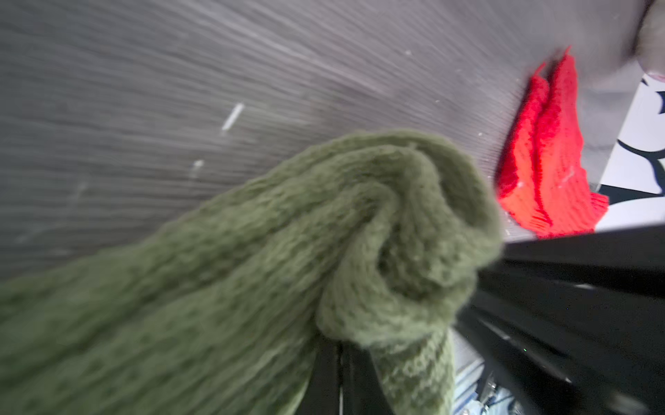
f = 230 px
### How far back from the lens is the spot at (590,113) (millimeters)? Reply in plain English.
The spot at (590,113) has a depth from the camera of 295 millimeters.

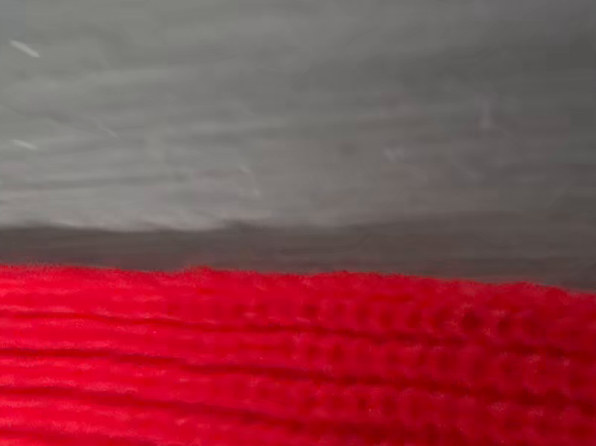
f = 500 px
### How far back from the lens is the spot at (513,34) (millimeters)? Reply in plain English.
The spot at (513,34) has a depth from the camera of 88 millimeters.

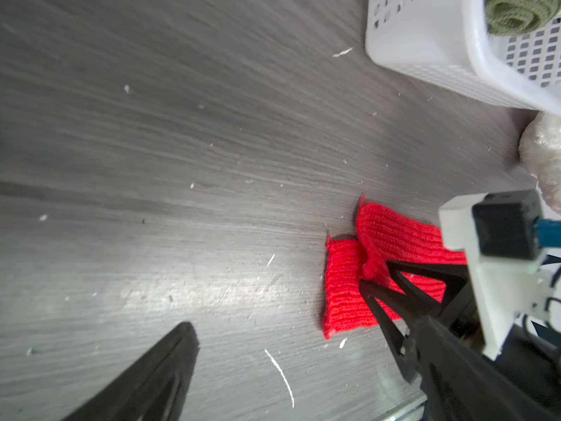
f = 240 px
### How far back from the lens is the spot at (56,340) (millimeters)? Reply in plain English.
The spot at (56,340) has a depth from the camera of 138 millimeters.

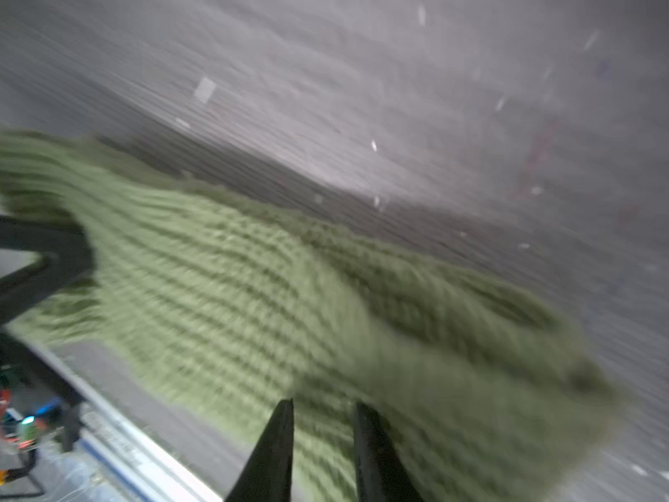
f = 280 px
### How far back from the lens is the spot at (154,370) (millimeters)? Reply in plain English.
The spot at (154,370) has a depth from the camera of 127 millimeters.

